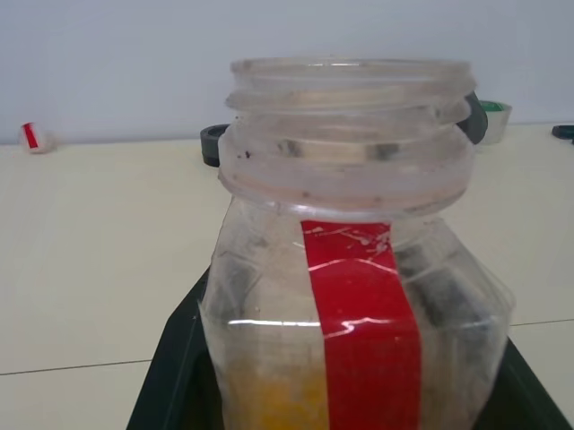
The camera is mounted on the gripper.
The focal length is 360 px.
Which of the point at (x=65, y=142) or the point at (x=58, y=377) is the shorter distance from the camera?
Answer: the point at (x=58, y=377)
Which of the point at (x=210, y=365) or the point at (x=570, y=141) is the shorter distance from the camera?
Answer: the point at (x=210, y=365)
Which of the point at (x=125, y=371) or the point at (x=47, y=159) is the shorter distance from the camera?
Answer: the point at (x=125, y=371)
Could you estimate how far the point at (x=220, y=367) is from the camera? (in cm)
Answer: ~6.2 centimetres
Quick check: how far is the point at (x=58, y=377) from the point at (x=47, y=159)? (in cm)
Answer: ~36.5 centimetres
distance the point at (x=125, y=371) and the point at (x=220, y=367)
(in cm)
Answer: ~15.3 centimetres
